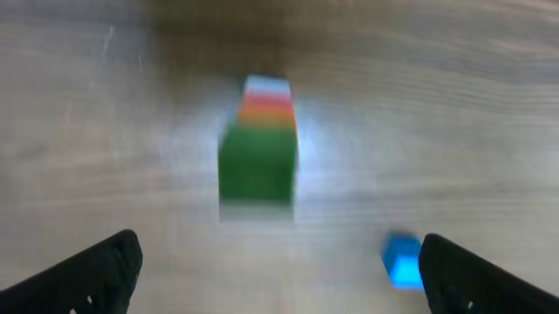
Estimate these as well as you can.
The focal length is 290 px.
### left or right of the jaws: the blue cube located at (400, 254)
Right

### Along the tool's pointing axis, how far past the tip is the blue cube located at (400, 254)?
8.6 cm

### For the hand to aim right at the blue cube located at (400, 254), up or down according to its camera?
Down

